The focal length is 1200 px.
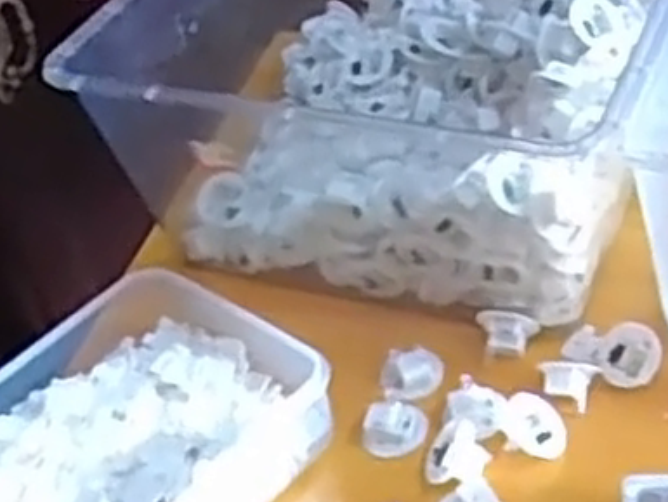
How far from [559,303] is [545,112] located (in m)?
0.099

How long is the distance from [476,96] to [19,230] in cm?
36.4

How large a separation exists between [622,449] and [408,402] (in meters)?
0.108

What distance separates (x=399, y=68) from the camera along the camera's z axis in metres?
0.737

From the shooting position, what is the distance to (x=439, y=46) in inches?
28.48

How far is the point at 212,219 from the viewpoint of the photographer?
2.274ft

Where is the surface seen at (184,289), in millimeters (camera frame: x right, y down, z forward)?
(-78, 20, 655)

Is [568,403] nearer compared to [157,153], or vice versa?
[568,403]

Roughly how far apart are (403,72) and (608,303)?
20.2 cm

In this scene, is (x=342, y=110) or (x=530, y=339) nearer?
(x=530, y=339)

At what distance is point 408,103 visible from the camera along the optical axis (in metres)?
0.725

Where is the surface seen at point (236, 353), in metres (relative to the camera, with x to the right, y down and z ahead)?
(-0.049, 0.053, 0.638)

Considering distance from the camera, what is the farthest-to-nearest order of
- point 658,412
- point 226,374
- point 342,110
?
1. point 342,110
2. point 226,374
3. point 658,412

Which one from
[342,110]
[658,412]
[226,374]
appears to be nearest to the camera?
[658,412]

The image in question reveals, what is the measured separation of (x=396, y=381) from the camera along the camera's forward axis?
0.616 metres

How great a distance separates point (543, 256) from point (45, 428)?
25.6cm

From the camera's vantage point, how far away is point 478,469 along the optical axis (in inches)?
22.13

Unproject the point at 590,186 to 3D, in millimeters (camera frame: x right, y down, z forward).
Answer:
(130, -32, 600)

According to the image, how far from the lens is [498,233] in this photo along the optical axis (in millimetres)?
589

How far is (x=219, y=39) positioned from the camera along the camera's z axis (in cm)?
76.1

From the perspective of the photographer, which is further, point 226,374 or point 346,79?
point 346,79

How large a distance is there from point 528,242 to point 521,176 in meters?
0.037

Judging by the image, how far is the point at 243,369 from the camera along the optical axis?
63.4cm
